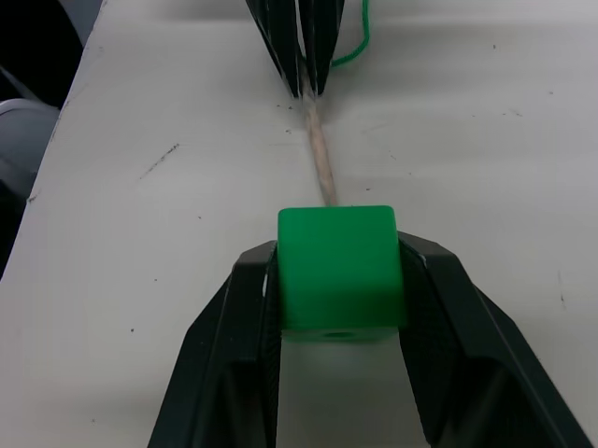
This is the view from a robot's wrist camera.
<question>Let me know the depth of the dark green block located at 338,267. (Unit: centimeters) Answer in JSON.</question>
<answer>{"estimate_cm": 7.9}</answer>
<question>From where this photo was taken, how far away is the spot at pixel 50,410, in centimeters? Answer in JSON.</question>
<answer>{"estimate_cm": 9.4}</answer>
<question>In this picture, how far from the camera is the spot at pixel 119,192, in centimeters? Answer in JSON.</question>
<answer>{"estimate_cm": 12.0}</answer>
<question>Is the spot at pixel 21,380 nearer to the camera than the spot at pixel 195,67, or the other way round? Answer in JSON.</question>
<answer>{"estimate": "spot at pixel 21,380"}</answer>
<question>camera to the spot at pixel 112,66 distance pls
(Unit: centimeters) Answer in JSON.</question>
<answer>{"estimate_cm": 14.5}</answer>
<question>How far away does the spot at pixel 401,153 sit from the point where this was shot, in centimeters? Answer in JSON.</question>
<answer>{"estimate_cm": 12.3}</answer>
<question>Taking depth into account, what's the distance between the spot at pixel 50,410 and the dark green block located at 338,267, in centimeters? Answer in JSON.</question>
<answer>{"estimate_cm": 8.4}</answer>
